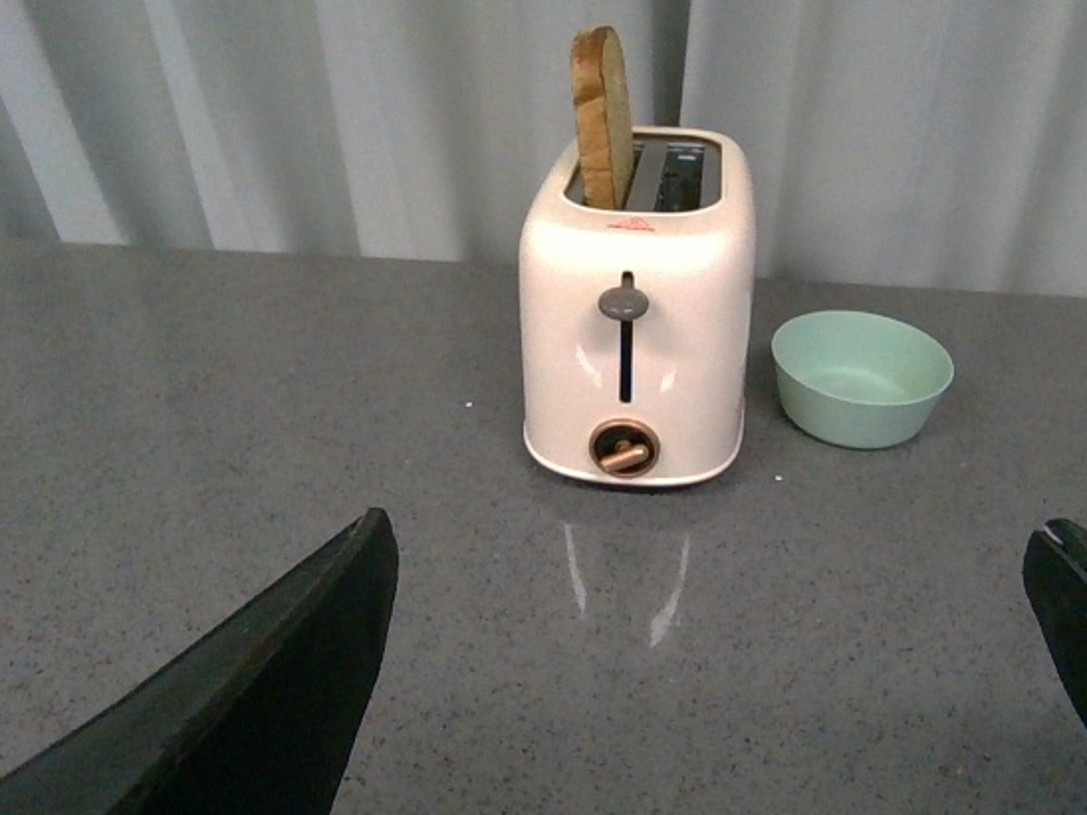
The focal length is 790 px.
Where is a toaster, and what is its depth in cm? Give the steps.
Position in the image: (637, 294)
Edge pixels: (520, 307), (750, 307)
Size in the image = 750 − 520 = 230 px
True size ≈ 12.2 cm
Distance from the camera = focal length × true size ÷ size in the image = 790 × 12.2 ÷ 230 = 41.9 cm
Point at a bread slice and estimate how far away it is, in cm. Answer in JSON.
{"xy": [602, 98], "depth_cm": 42.4}
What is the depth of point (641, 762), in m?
0.328
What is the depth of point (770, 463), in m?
0.503
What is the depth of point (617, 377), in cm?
41.9
